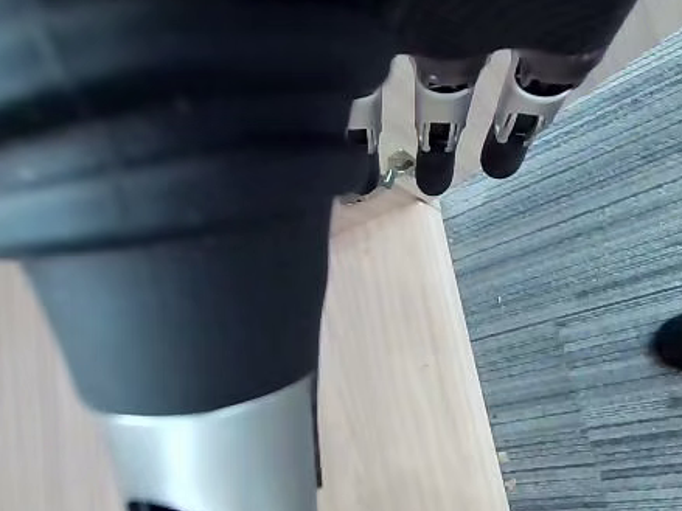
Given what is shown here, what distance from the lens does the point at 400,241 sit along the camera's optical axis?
1.938ft

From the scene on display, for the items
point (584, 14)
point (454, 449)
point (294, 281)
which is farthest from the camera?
point (454, 449)

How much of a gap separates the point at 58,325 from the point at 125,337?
0.49 inches

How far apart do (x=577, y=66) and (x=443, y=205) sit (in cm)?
60.0

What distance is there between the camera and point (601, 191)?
58.3 cm

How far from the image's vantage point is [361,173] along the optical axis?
2.84 inches

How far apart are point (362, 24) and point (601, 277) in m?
0.60

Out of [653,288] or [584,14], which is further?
[653,288]

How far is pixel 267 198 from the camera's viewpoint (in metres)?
0.05

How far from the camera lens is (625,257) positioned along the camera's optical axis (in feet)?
1.82

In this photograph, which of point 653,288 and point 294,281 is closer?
point 294,281

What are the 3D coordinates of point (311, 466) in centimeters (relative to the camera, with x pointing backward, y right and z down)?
(-6.4, -0.4, 3.0)

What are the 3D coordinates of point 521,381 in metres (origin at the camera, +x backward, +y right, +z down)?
(-0.599, 0.237, 0.166)

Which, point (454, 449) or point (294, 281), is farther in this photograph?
point (454, 449)

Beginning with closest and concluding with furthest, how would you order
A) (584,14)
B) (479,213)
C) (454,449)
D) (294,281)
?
(294,281) → (584,14) → (454,449) → (479,213)

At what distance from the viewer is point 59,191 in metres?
0.05

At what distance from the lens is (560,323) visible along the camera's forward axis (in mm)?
584

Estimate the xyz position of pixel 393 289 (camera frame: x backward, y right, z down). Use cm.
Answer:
(-56.5, 6.4, 4.2)

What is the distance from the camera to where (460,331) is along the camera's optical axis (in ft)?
2.00

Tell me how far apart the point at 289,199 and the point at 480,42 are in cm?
5.7

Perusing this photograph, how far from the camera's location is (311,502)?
2.51 inches

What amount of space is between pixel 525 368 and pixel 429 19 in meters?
0.60

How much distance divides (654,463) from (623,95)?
43.7 centimetres
